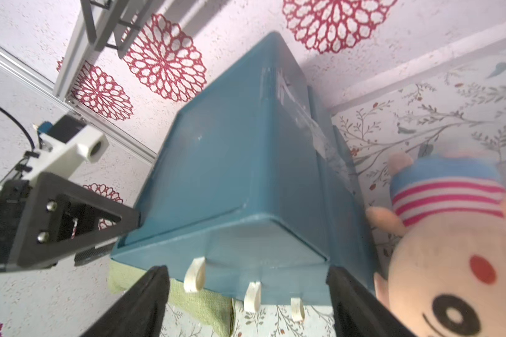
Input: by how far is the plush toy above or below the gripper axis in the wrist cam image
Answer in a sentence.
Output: In the end effector frame, the vertical misalignment between the approach axis and the plush toy is 4.0cm down.
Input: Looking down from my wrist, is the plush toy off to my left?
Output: No.
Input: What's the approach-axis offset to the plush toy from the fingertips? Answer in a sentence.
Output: To be level with the plush toy, the gripper must still advance 2.2cm.
